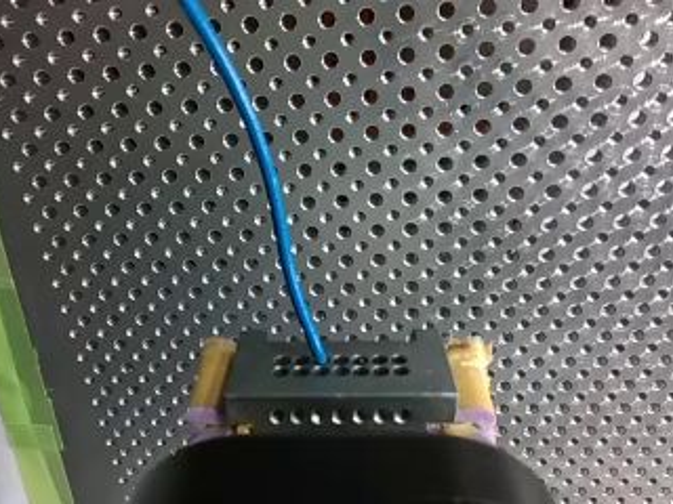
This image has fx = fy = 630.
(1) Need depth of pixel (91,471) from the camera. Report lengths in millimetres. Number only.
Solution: 495
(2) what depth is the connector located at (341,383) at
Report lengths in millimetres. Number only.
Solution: 111
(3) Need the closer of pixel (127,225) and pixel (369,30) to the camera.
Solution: pixel (369,30)
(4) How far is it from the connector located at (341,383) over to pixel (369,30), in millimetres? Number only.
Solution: 257
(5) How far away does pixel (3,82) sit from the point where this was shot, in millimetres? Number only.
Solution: 356
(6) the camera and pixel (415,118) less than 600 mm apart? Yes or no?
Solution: Yes
